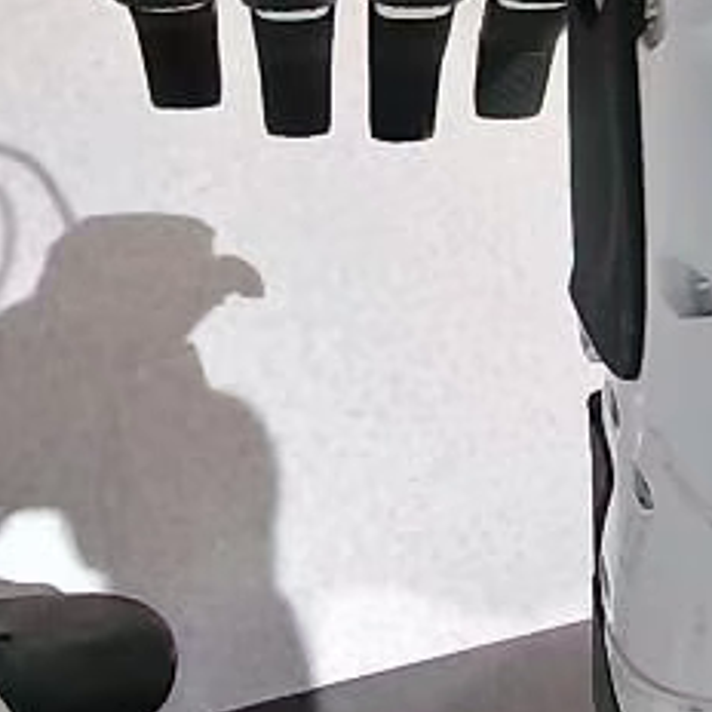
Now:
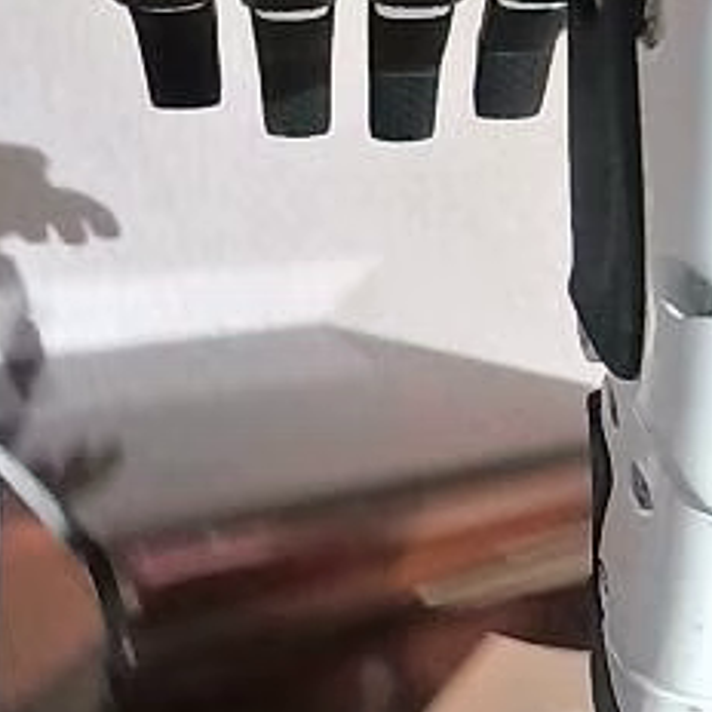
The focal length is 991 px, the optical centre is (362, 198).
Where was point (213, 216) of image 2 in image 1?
[525, 511]
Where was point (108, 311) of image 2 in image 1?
[420, 648]
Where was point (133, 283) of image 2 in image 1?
[444, 608]
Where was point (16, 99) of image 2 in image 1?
[299, 401]
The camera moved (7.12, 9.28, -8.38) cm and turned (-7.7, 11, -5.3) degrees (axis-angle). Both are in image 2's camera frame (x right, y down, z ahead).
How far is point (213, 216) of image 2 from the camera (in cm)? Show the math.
Match in image 1: (525, 511)
Lens distortion: small
Corrected for the turn = (525, 511) rotated by (7.7, -11, 5.3) degrees = (309, 371)
Parallax in y = 371 − 216 = 155 px
Pixels from centre = 371 − 198 = 173 px
Depth = (focal length × move down − pixels from centre × move ahead) / parallax = (991 × 9.28 − 173 × (-8.38)) / 155 = (9196.48 − (-1449.74)) / 155 = 10646.22 / 155 = 68.7 cm
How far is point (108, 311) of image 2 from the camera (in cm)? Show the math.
Match in image 1: (420, 648)
Lens distortion: small
Corrected for the turn = (420, 648) rotated by (7.7, -11, 5.3) degrees = (196, 494)
Parallax in y = 494 − 311 = 183 px
Pixels from centre = 494 − 198 = 296 px
Depth = (focal length × move down − pixels from centre × move ahead) / parallax = (991 × 9.28 − 296 × (-8.38)) / 183 = (9196.48 − (-2480.48)) / 183 = 11676.96 / 183 = 63.8 cm
